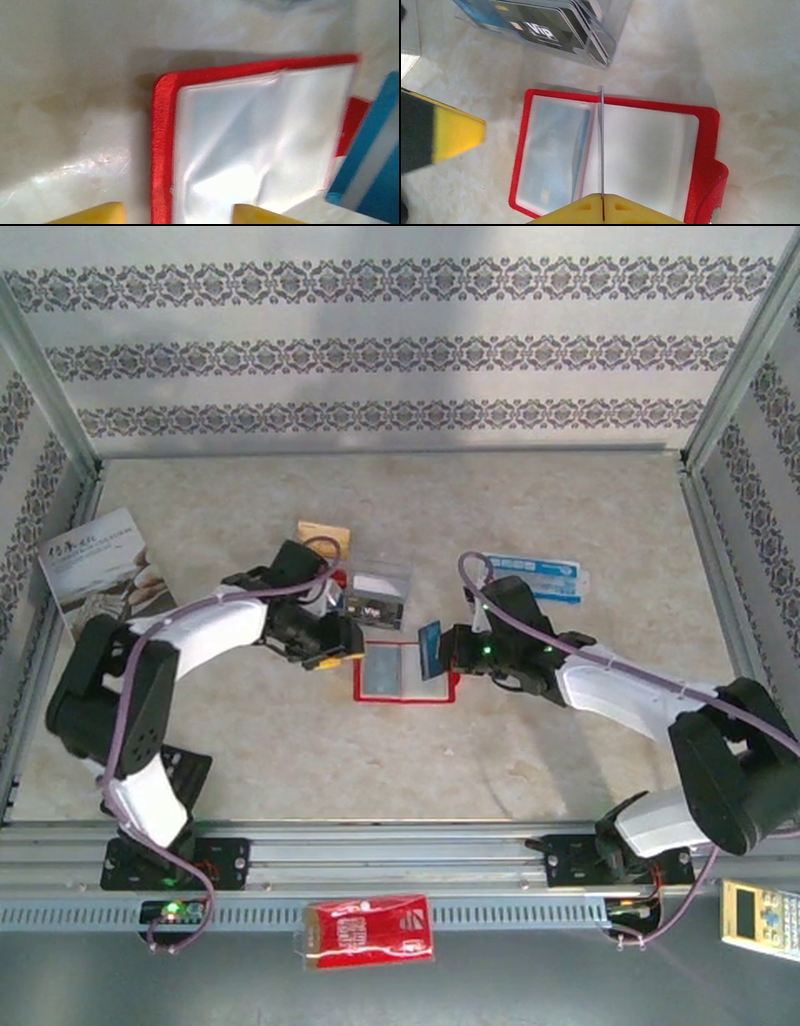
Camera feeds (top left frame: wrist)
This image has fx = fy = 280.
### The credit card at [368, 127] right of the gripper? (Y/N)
Y

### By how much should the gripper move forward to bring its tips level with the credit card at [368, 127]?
5.9 centimetres

